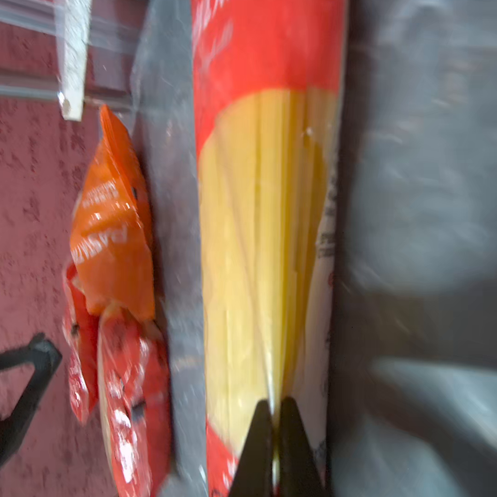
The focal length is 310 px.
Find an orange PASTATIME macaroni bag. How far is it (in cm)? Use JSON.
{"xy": [112, 235], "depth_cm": 28.6}
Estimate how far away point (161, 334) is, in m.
0.291
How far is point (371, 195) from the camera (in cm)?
9.7
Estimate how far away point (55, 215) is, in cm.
58.2
